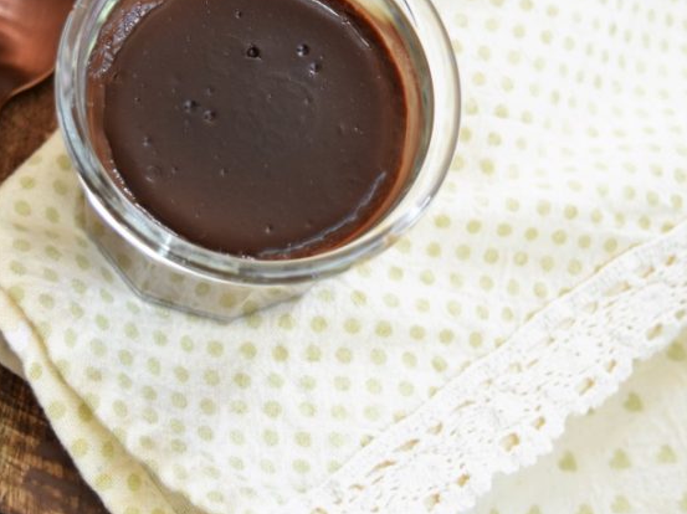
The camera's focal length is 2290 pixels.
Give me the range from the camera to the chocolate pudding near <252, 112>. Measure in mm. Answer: 461
